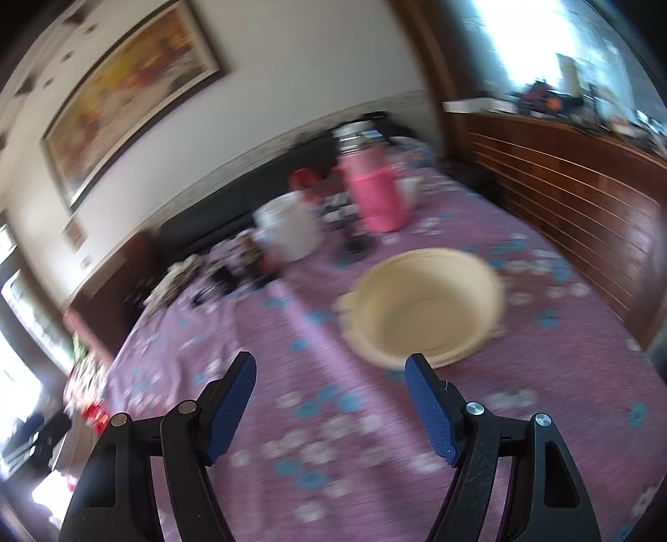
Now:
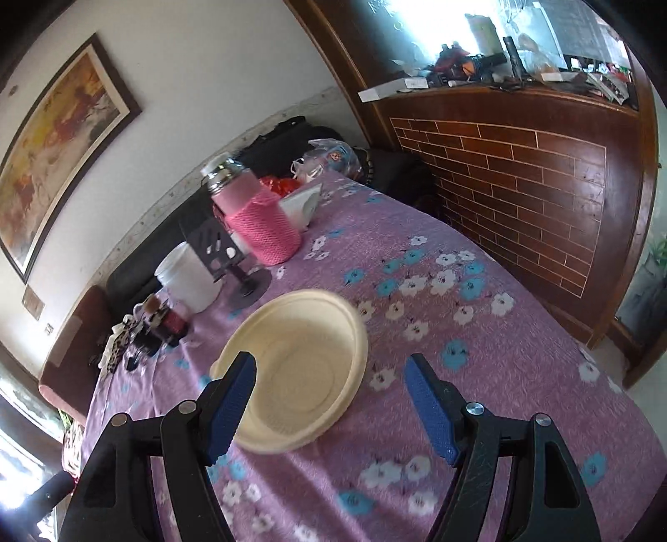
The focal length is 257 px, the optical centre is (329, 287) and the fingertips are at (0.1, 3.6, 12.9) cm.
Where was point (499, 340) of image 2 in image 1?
[579, 313]
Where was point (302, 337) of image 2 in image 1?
[429, 289]
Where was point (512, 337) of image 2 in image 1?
[588, 312]
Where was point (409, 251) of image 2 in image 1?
[512, 241]
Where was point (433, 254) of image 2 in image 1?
[531, 248]
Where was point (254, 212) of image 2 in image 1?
[382, 180]
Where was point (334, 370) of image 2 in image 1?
[460, 318]
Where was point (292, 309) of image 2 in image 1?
[424, 263]
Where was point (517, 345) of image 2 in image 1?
[592, 319]
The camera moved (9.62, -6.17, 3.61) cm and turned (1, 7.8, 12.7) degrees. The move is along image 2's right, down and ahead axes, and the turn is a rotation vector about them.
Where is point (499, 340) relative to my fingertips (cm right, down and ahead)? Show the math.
In image 1: (579, 313)
Lens distortion: too large to triangulate
Depth ≈ 15.4 cm
Right of the camera ≈ 12.4 cm
Down from the camera ≈ 3.8 cm
From the fingertips = (right, down, depth) - fingertips = (12.4, 3.8, 15.4) - (0.1, 3.6, 12.9) = (12.3, 0.2, 2.5) cm
Is that point where the fingertips would close? no
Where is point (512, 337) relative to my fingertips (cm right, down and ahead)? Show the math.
In image 1: (588, 312)
Lens distortion: too large to triangulate
Depth ≈ 14.8 cm
Right of the camera ≈ 13.2 cm
Down from the camera ≈ 3.6 cm
From the fingertips = (right, down, depth) - fingertips = (13.2, 3.6, 14.8) - (0.1, 3.6, 12.9) = (13.1, 0.0, 1.9) cm
Is that point where the fingertips would close? no
